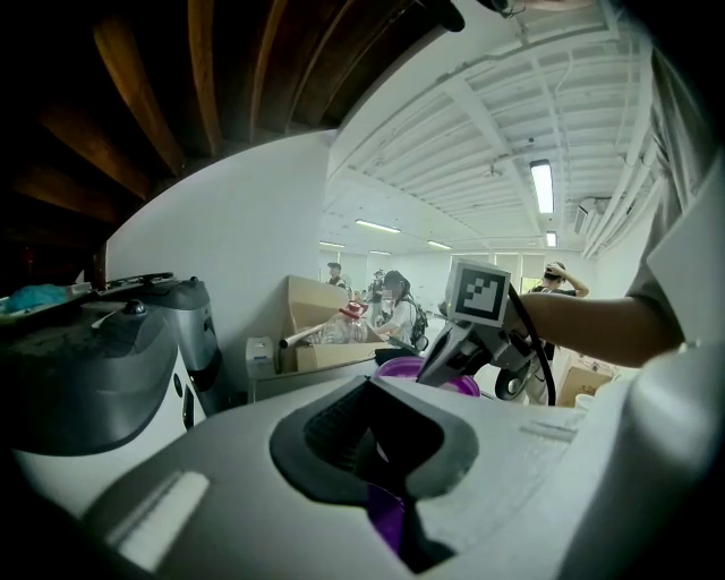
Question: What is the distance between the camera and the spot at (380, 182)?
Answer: Relative to the camera, the spot at (380, 182) sits at a depth of 89.2 inches.

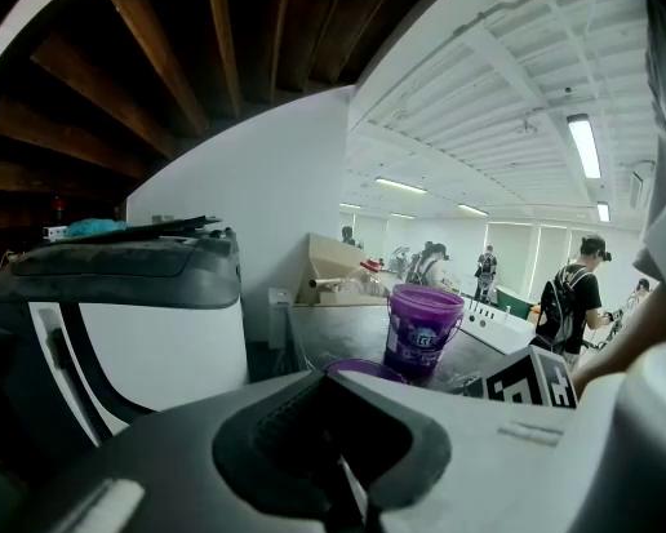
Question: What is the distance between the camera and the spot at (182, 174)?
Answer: Relative to the camera, the spot at (182, 174) sits at a depth of 44.3 inches.

